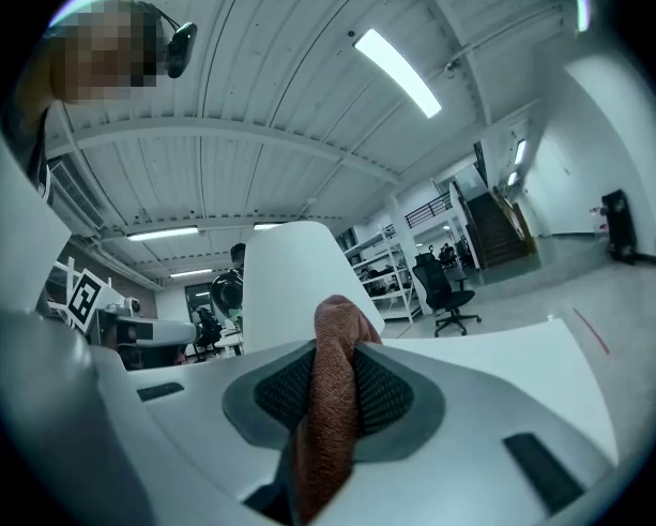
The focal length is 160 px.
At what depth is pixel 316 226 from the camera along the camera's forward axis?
23.1 cm

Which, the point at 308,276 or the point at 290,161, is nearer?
the point at 308,276

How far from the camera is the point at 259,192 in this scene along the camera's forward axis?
2578 millimetres

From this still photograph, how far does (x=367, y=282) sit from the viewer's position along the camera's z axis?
341.1 cm

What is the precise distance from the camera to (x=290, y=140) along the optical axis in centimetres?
160.2

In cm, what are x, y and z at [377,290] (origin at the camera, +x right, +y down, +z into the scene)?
(114.2, 65.0, 362.7)

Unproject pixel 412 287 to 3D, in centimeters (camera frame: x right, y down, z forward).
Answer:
(168.9, 49.6, 298.1)

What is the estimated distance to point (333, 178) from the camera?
273.8 cm

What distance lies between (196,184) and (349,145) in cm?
232.7

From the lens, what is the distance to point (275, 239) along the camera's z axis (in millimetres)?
204

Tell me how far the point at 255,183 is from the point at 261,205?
2.103 ft

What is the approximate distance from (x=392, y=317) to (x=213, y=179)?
3972 mm

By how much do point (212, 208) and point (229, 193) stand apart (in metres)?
0.531

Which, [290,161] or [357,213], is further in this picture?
[357,213]

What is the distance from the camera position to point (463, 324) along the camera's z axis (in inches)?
68.56

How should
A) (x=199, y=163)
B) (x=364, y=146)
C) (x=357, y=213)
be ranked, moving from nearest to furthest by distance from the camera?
1. (x=199, y=163)
2. (x=364, y=146)
3. (x=357, y=213)

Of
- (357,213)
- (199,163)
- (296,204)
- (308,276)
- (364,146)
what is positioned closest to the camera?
(308,276)

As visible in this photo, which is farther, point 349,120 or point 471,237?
point 471,237

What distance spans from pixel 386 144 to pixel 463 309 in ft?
9.649

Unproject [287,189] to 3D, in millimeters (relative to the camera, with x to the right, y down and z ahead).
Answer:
(-735, -1322, 2718)

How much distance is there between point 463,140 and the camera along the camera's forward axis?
182.9 centimetres

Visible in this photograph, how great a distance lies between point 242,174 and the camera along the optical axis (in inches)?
81.28

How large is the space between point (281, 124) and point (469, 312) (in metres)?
3.605
